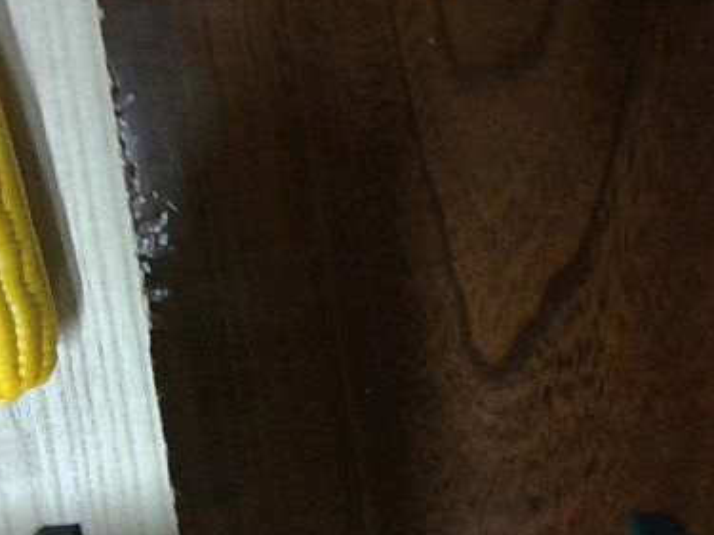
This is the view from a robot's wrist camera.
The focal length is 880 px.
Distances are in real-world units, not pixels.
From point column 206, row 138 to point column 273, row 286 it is 1.8 in.
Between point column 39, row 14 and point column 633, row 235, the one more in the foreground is point column 633, row 235.
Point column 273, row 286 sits 9.7 in from the camera.
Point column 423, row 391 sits 10.3 in from the camera.
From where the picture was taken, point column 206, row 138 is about 9.1 in away.
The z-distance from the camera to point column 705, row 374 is 10.7 in.
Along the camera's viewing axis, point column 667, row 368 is 10.6 in out.
